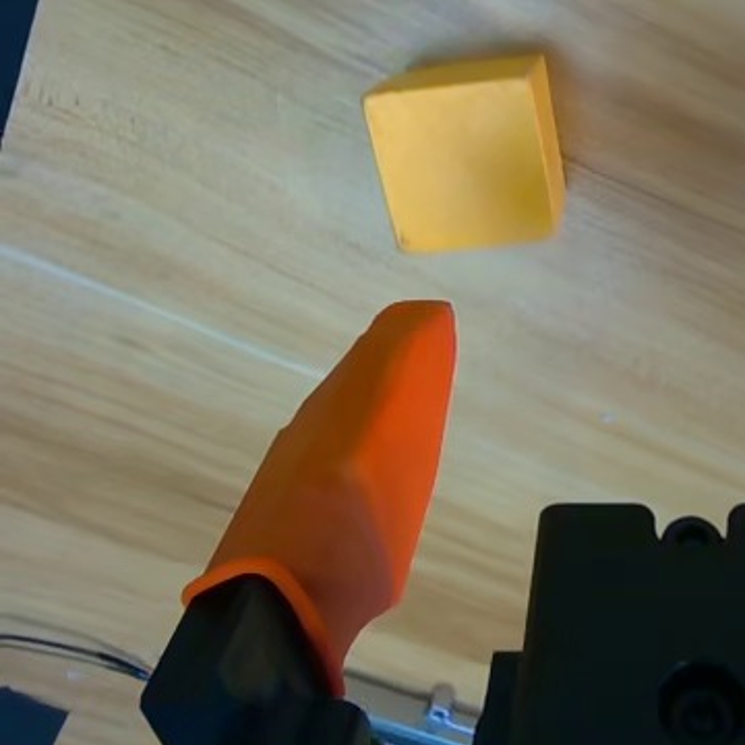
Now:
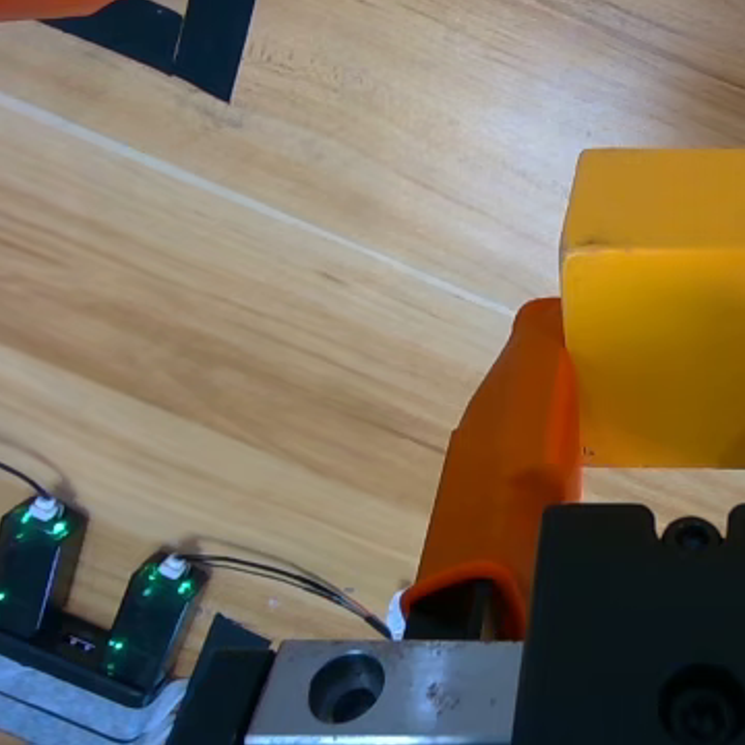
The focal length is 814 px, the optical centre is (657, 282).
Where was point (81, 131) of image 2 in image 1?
out of view
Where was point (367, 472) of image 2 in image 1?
[179, 542]
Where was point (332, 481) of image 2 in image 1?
[138, 551]
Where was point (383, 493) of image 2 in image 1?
[198, 563]
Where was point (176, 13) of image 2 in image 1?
out of view
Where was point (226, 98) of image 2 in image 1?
out of view
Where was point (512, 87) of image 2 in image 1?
[341, 155]
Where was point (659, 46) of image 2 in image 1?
hidden
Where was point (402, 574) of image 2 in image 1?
hidden
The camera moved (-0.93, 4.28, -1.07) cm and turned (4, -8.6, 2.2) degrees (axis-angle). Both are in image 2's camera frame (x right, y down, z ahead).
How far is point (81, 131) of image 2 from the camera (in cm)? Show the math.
In image 1: out of view, so can't triangulate
Depth by eye ≈ 26.3 cm
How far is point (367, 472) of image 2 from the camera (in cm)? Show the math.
In image 1: (179, 542)
Lens distortion: small
Corrected for the turn = (179, 542) rotated by (-4, 8.6, -2.2) degrees = (332, 600)
Parallax in y = 600 − 472 = 128 px
Pixels from centre = 600 − 282 = 318 px
Depth = (focal length × move down − pixels from centre × move ahead) ÷ parallax = (814 × 4.28 − 318 × (-1.07)) ÷ 128 = (3483.92 − (-340.26)) ÷ 128 = 3824.18 ÷ 128 = 29.9 cm
